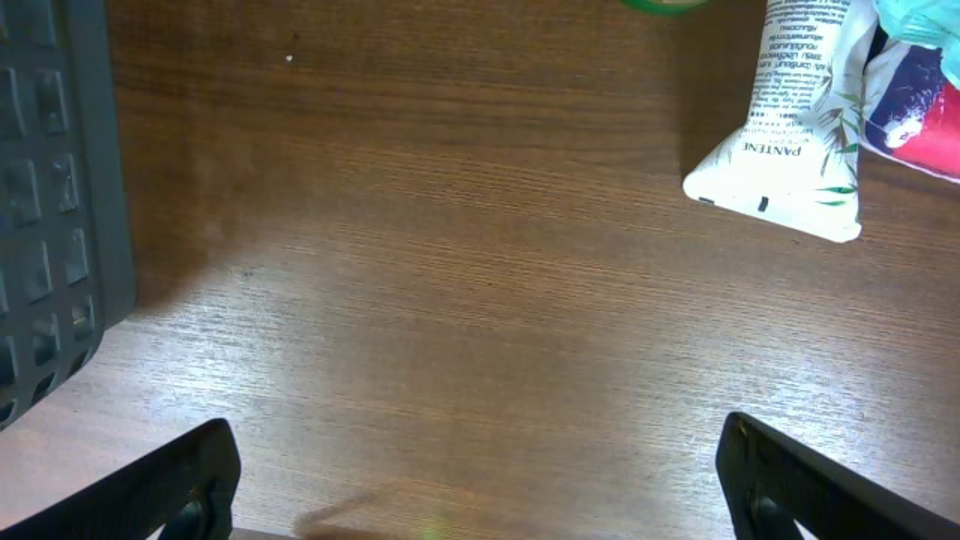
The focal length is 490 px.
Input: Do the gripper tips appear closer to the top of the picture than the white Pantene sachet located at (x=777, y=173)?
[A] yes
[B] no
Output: B
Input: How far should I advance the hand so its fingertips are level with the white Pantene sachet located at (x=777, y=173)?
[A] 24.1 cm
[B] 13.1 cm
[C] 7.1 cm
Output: B
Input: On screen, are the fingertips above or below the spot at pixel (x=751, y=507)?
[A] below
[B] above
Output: B
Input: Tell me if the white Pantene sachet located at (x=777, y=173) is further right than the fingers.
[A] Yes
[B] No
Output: A
